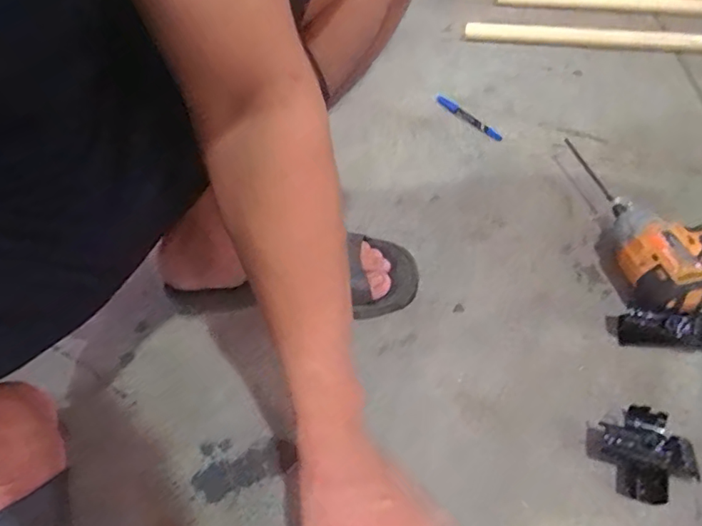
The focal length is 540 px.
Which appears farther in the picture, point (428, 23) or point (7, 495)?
point (428, 23)

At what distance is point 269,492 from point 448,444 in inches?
6.47

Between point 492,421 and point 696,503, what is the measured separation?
0.565ft

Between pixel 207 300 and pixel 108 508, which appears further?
pixel 207 300

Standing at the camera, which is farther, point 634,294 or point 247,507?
point 634,294

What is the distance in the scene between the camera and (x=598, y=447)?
0.477 metres

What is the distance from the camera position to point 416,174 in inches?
29.78

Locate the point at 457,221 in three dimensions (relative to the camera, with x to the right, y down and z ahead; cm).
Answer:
(13.5, -5.3, 68.5)

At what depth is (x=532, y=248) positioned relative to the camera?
0.642m

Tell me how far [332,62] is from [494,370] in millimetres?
325

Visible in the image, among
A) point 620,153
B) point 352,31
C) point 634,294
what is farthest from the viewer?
point 620,153

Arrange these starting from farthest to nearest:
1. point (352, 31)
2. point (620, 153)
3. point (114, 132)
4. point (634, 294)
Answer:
1. point (620, 153)
2. point (634, 294)
3. point (352, 31)
4. point (114, 132)

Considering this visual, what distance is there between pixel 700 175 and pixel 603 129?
0.490 feet

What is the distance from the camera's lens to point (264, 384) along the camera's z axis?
0.548 metres

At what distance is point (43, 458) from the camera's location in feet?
1.429

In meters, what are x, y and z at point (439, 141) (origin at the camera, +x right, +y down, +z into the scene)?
(0.130, -0.180, 0.801)

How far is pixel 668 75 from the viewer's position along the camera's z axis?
88.3 centimetres

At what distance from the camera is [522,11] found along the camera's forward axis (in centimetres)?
102.7

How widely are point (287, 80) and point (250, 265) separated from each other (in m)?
0.129

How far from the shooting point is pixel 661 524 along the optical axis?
437mm

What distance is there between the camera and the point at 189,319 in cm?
60.2

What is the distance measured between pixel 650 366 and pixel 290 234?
0.388 metres

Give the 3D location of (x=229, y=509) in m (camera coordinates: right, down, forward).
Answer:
(-0.106, 0.215, 0.473)
